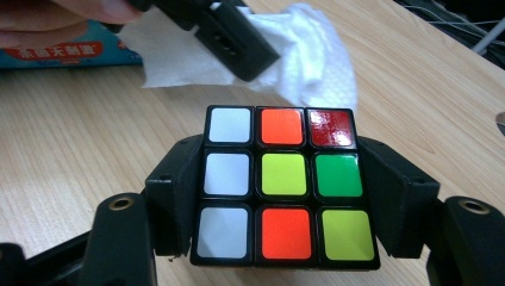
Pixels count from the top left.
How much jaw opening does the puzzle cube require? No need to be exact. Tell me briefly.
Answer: The puzzle cube: about 5 cm.
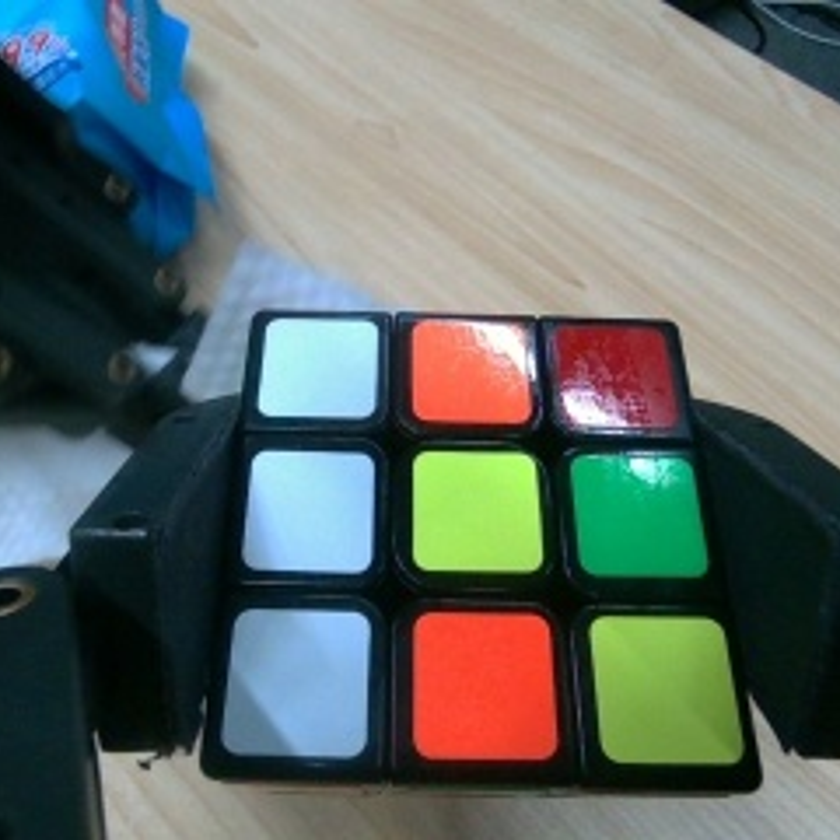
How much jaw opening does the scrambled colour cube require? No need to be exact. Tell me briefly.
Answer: The scrambled colour cube: about 5 cm.
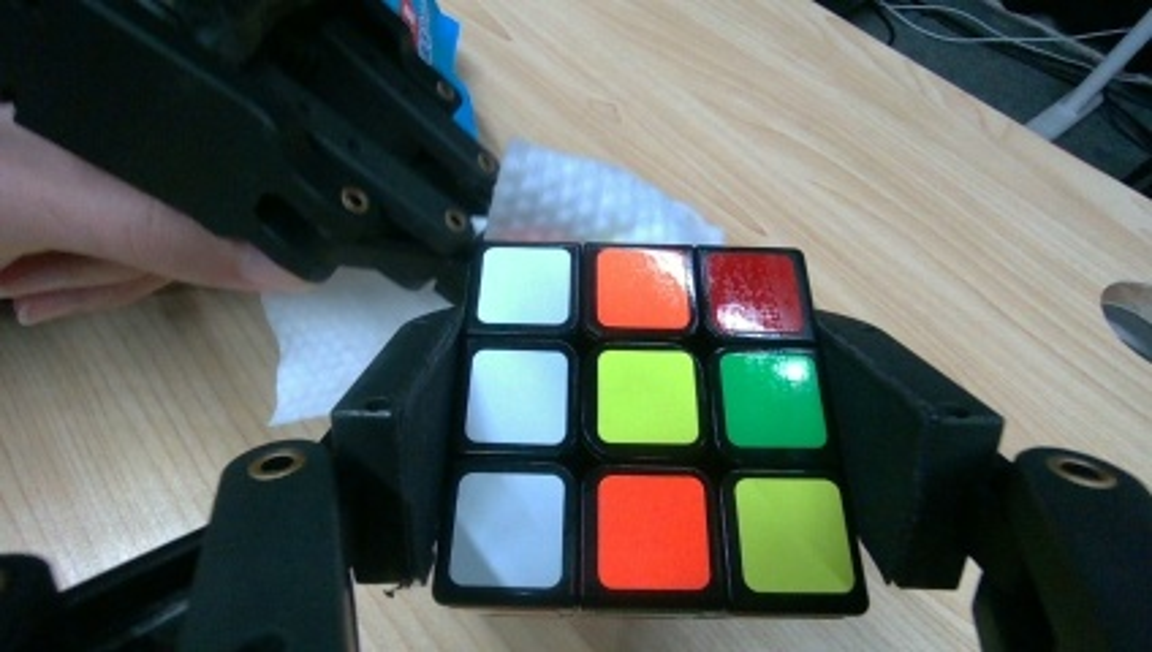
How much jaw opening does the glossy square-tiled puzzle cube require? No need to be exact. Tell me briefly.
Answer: The glossy square-tiled puzzle cube: about 5 cm.
